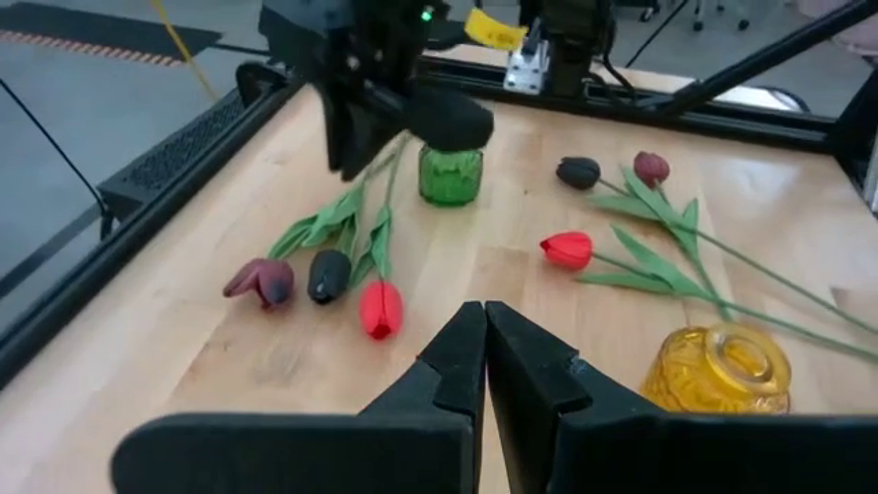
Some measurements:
Wiping the photo from its right edge toward its left edge, which gets reached sooner, the maroon tulip at (264, 276) or the red tulip at (565, 246)?
the red tulip
If the wrist camera were aimed at the red tulip at (565, 246), which way should it pan to aim at the maroon tulip at (264, 276), left or right?
left
Printing this photo line by line beginning at the top, would the maroon tulip at (264, 276) start printing earlier than the green vase at (449, 170)?
no
If a horizontal line swept down the image from its top edge, which would it touch first, the maroon tulip at (264, 276) or the green vase at (449, 170)?
the green vase
